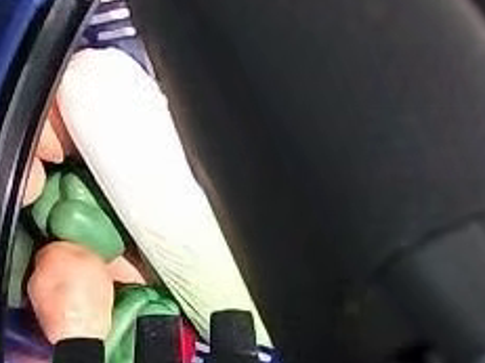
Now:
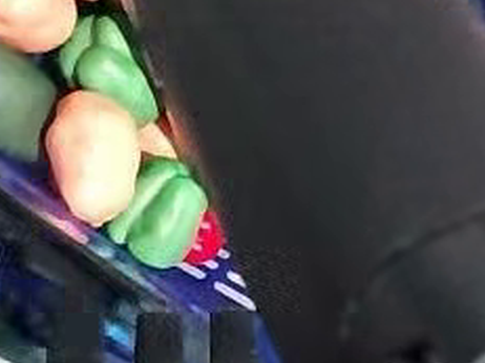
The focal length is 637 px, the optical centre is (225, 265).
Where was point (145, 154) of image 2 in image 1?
[118, 284]
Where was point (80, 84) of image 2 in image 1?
[54, 236]
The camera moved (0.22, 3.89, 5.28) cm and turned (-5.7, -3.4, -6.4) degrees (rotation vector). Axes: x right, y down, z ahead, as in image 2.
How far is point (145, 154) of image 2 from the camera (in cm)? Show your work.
Match in image 1: (118, 284)
Lens distortion: small
Without the rotation = (118, 284) rotated by (5.7, 3.4, 6.4) degrees = (158, 211)
Shift in y = 211 − 154 = 57 px
Pixels from centre = 211 − 265 = -54 px
Depth = (focal length × move down − pixels from centre × move ahead) / shift = (637 × 3.89 − (-54) × 5.28) / 57 = (2477.93 − (-285.12)) / 57 = 2763.05 / 57 = 48.5 cm
